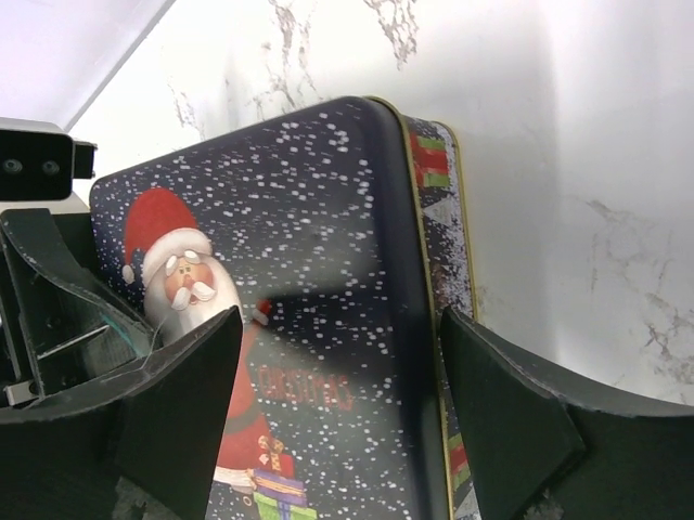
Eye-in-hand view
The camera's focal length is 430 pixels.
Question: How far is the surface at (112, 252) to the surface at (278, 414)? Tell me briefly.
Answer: It's about 5.1 inches.

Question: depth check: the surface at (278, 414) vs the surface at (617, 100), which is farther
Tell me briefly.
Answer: The surface at (278, 414) is more distant.

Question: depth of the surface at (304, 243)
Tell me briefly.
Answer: Roughly 5.6 inches from the viewpoint.

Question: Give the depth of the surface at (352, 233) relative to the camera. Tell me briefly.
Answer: 5.1 inches or so.

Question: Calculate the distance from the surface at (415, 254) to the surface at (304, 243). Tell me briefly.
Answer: ~1.5 inches

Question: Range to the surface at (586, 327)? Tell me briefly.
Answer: Around 5.7 inches.

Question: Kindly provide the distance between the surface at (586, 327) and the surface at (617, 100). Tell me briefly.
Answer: It comes to 2.9 inches.

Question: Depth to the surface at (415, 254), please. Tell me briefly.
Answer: Roughly 5.2 inches.

